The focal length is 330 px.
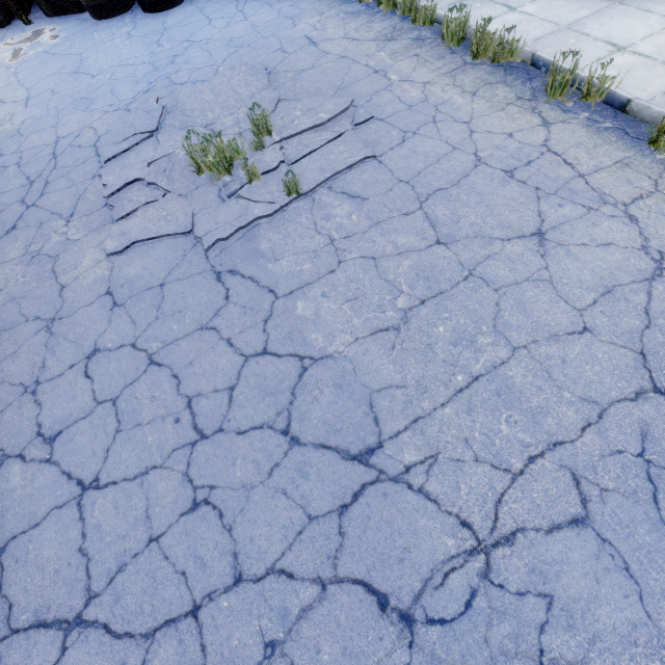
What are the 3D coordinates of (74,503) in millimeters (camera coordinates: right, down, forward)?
(-2007, 1328, 2584)

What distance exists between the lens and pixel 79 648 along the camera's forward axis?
6.97ft

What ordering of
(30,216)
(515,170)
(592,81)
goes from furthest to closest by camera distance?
(30,216) > (592,81) > (515,170)

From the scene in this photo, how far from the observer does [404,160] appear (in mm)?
3977

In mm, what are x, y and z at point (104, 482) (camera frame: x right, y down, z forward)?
(-1802, 1186, 2627)

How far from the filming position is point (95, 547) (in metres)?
2.41

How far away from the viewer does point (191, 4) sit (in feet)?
26.2

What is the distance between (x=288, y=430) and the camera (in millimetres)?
2605

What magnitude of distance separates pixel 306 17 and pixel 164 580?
900cm

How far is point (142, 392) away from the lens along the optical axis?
2.97m

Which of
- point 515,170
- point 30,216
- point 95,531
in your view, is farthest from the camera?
point 30,216

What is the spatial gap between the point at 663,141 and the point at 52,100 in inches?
380

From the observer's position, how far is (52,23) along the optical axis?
8992mm

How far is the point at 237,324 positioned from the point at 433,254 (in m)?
2.01

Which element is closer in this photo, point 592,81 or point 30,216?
point 592,81

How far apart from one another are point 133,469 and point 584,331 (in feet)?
12.3

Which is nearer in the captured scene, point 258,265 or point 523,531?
point 523,531

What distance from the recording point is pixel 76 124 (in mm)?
5797

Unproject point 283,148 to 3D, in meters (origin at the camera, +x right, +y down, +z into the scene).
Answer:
(-0.66, -2.48, 4.47)

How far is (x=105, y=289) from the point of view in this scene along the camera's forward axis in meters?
3.69

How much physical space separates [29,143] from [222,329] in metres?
5.82

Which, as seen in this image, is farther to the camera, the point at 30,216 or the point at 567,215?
the point at 30,216

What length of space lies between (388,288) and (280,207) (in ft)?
5.49
